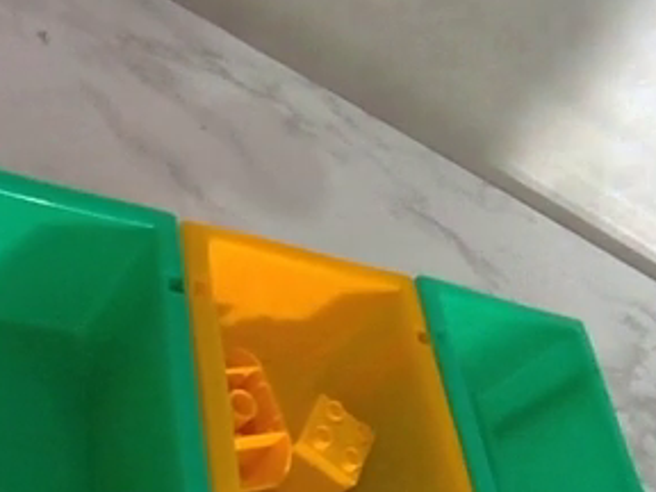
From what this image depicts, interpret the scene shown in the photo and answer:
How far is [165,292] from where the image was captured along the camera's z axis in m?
0.325

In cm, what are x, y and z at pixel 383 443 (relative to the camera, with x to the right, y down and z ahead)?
(2.5, 8.9, 39.4)

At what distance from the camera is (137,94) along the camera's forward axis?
505mm

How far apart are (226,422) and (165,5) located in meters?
0.340

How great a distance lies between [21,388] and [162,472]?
0.092 m

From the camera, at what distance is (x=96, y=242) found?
341mm

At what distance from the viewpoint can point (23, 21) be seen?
1.593ft

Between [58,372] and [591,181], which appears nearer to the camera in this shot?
[58,372]

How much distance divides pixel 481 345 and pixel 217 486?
216 millimetres

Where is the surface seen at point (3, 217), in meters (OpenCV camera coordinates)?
(-0.115, -0.010, 0.320)

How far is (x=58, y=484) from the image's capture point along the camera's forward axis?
0.338 meters

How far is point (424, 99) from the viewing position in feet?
2.156

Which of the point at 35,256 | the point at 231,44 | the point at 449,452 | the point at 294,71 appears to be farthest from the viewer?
the point at 294,71

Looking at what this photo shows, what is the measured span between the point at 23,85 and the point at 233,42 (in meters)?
0.166

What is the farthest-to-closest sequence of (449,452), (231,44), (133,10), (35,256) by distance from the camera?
(231,44) > (133,10) > (449,452) > (35,256)

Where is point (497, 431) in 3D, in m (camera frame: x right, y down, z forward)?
(0.097, 0.106, 0.500)

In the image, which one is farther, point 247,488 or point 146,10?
point 146,10

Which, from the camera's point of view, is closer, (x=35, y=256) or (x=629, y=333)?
(x=35, y=256)

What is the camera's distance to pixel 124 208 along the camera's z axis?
1.106 ft

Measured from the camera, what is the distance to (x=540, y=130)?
2.221 feet

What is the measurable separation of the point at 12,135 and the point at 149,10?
156mm

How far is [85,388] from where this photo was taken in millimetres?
367

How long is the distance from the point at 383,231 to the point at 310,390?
0.154m
